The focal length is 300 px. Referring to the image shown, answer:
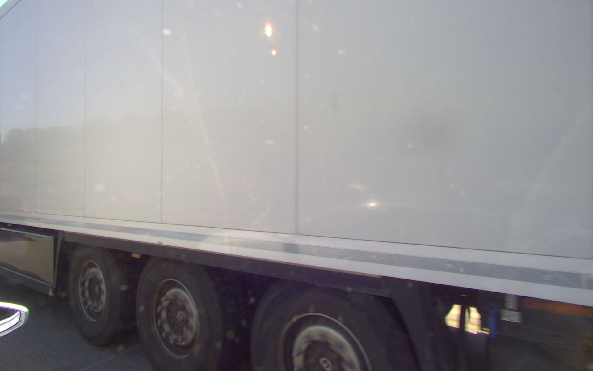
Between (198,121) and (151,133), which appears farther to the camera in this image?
(151,133)

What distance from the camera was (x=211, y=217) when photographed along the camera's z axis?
1995mm

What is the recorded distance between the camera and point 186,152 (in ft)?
6.98

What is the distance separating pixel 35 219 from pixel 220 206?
303 centimetres

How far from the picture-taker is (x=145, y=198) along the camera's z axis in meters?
2.39

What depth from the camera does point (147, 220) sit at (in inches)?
93.4

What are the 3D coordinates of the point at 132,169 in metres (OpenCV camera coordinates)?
(-1.35, -0.17, 2.48)

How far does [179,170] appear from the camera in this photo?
219 centimetres

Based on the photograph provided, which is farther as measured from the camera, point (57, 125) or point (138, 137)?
point (57, 125)

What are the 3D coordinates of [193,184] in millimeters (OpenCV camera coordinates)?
(-724, -45, 2118)

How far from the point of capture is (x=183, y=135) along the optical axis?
2172 mm

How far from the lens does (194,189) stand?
2094 mm

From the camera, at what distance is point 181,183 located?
2171 mm

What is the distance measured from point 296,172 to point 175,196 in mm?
1124

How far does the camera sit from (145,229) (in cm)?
241

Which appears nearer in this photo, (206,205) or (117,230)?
(206,205)

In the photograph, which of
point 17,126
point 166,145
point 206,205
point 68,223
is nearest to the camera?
point 206,205

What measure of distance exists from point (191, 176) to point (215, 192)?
0.26 m

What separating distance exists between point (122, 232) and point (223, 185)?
107cm

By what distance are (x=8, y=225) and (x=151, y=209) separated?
4.26m

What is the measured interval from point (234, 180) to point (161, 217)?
769mm

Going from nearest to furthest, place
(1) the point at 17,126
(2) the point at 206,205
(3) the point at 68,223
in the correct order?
(2) the point at 206,205 → (3) the point at 68,223 → (1) the point at 17,126

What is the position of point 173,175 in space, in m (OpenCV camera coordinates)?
(-0.90, -0.11, 2.22)
